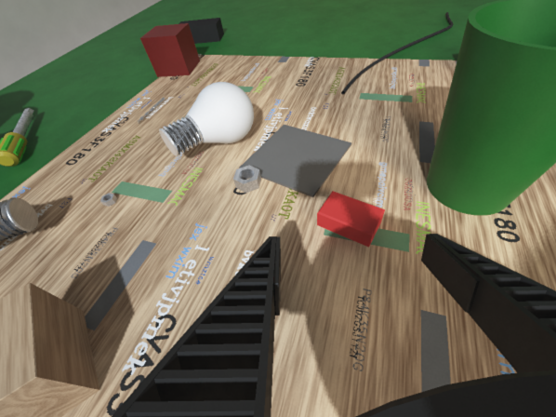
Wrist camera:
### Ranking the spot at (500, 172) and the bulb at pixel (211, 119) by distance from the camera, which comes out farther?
bulb at pixel (211, 119)

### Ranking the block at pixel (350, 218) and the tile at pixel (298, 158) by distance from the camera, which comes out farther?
tile

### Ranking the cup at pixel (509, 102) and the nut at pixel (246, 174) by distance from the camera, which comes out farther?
nut

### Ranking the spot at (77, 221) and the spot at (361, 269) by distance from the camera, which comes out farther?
spot at (77, 221)

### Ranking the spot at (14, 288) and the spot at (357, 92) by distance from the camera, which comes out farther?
spot at (357, 92)

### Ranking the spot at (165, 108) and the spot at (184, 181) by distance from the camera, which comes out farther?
spot at (165, 108)

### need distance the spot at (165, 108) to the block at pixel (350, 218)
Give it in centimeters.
26.7

